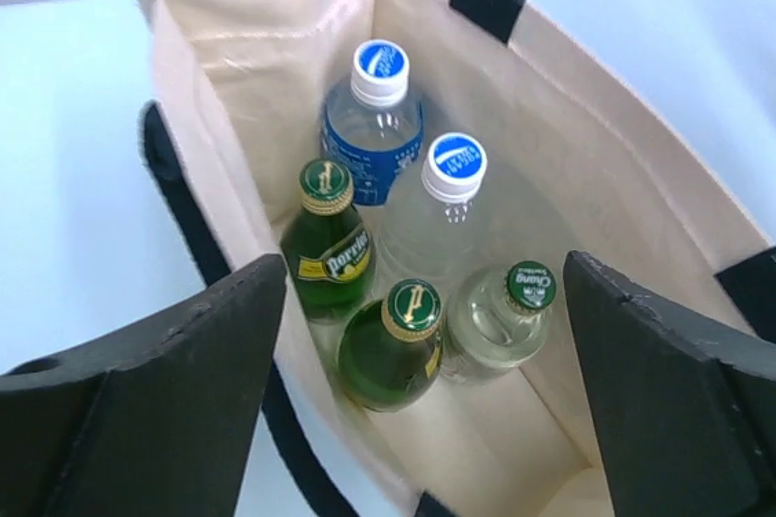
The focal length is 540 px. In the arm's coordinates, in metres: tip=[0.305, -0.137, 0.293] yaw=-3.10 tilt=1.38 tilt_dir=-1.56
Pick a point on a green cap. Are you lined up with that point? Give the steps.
Green cap: at (531, 283)
Spot straight below the gripper: (384, 374)
Offset right in the picture: about 0.073 m
Offset up in the picture: about 0.040 m
Picture right, in the arm's axes = (cos(yaw), sin(yaw)) = (cos(-3.10), sin(-3.10)) = (-0.999, -0.042)
Picture up, in the arm's axes = (-sin(yaw), cos(yaw)) = (0.042, -0.999)
Move = offset right * picture right + offset up * picture up = 0.073 * (-0.999, -0.042) + 0.040 * (0.042, -0.999) = (-0.071, -0.043) m
Goal = tip + move = (0.305, -0.137) + (-0.071, -0.043) = (0.234, -0.180) m
Distance to move = sqrt((-0.071)^2 + (-0.043)^2) = 0.083 m
Lined up (within 0.02 m)? 0.083 >= 0.02, so no
